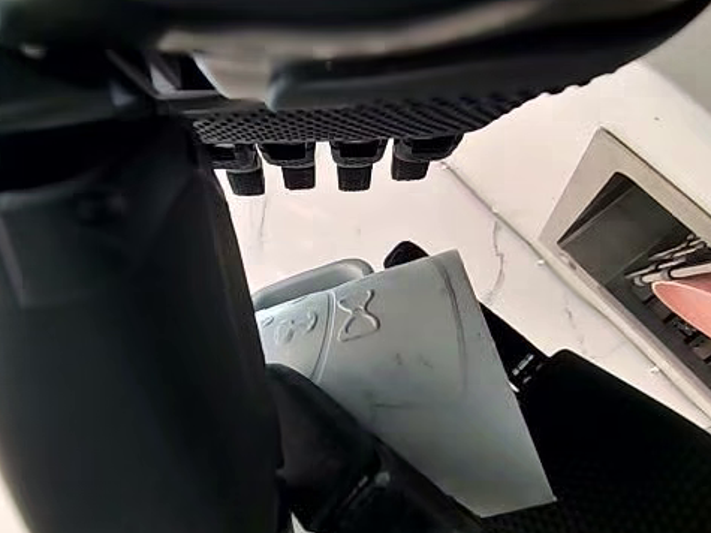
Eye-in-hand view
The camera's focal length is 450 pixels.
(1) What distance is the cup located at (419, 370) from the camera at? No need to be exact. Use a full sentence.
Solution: In this image, the depth of the cup located at (419, 370) is roughly 5 inches.
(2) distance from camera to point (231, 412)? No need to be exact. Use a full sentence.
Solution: The camera sees point (231, 412) at a depth of 2 inches.
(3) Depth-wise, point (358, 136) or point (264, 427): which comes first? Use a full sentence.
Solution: From the camera's viewpoint, the closer of point (358, 136) and point (264, 427) is point (264, 427).
